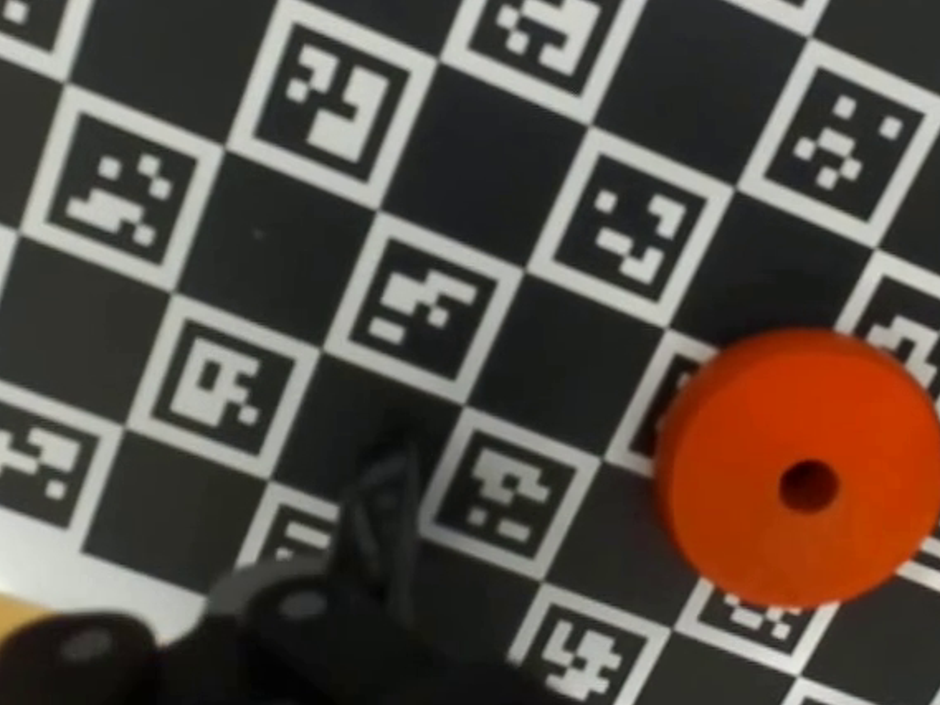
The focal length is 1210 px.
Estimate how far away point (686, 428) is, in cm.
15.1
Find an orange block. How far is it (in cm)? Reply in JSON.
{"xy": [803, 428], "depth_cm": 15.0}
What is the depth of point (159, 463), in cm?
16.1
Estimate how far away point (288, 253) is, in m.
0.152
